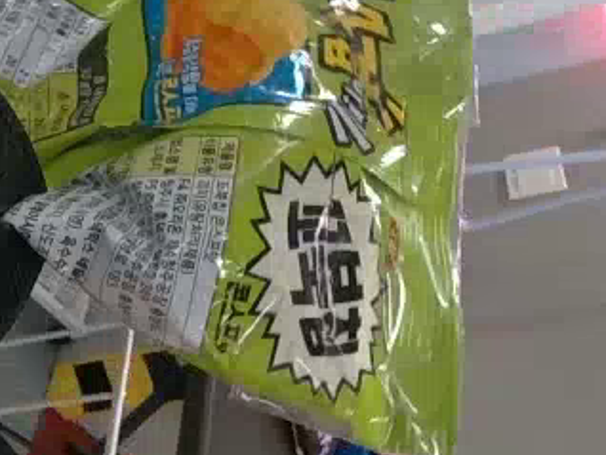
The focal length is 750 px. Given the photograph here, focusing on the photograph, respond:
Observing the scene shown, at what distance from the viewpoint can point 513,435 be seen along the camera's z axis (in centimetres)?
172.6

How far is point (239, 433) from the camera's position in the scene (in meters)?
0.953

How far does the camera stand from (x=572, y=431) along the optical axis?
5.532 ft

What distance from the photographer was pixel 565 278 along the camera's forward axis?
1424mm
